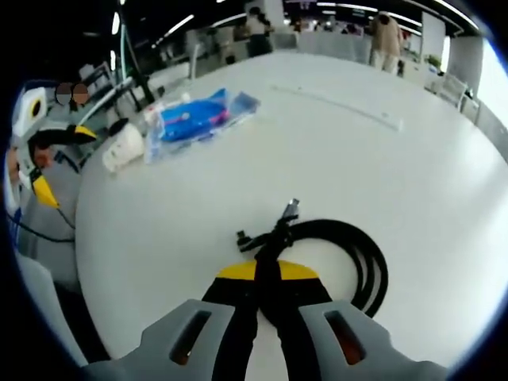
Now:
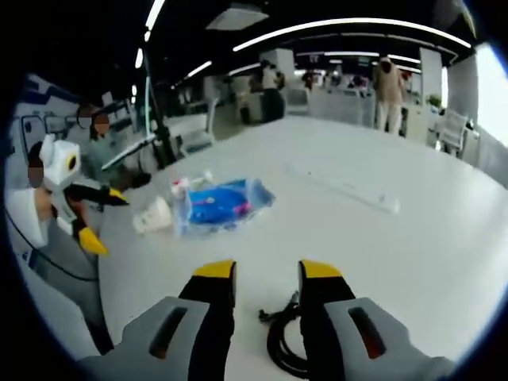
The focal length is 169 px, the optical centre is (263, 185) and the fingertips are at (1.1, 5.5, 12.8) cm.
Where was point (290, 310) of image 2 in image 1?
[282, 230]
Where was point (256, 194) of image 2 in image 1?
[237, 103]
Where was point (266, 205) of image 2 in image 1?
[248, 111]
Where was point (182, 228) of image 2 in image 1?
[153, 151]
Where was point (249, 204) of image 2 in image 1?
[228, 112]
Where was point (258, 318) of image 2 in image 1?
[236, 245]
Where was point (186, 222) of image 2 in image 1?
[157, 144]
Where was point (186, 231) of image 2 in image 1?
[158, 153]
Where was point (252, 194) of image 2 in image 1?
[233, 104]
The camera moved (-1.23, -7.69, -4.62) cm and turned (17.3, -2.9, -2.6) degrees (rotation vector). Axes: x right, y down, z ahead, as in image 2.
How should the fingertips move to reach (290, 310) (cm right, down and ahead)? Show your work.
Same point in image 1: (282, 230)
Lens distortion: too large to triangulate
Estimated depth ≈ 15.7 cm
Right of the camera ≈ 3.1 cm
Down from the camera ≈ 14.8 cm
Offset = (right, down, depth) - fingertips = (3.1, 14.8, 15.7) - (1.1, 5.5, 12.8) = (2.0, 9.3, 2.9) cm
Between the fingers? no
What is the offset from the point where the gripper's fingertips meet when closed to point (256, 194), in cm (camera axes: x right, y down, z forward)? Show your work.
Same point in image 1: (237, 103)
Lens distortion: too large to triangulate
Estimated depth ≈ 35.6 cm
Right of the camera = (x - centre x) × depth / focal length = (256 - 263) × 35.6 / 169 = -1.5 cm
Down from the camera = (y - centre y) × depth / focal length = (194 - 185) × 35.6 / 169 = 1.9 cm
Offset = (right, down, depth) - fingertips = (-1.5, 1.9, 35.6) - (1.1, 5.5, 12.8) = (-2.6, -3.6, 22.8) cm
Between the fingers? no
